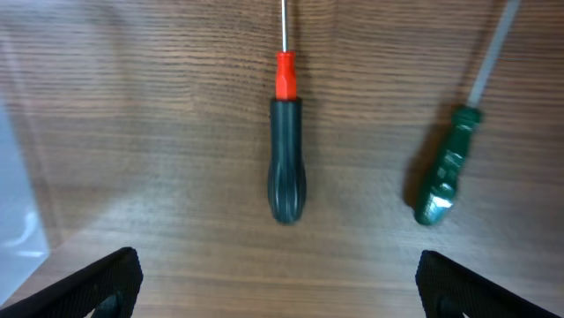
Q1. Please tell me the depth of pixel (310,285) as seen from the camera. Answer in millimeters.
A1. About 215mm

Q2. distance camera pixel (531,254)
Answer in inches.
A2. About 7.8in

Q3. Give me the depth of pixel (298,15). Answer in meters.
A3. About 0.148m

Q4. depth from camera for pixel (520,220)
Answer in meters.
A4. About 0.188m

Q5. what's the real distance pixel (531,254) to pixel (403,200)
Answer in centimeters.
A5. About 10.5cm

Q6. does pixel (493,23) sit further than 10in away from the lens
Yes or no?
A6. No

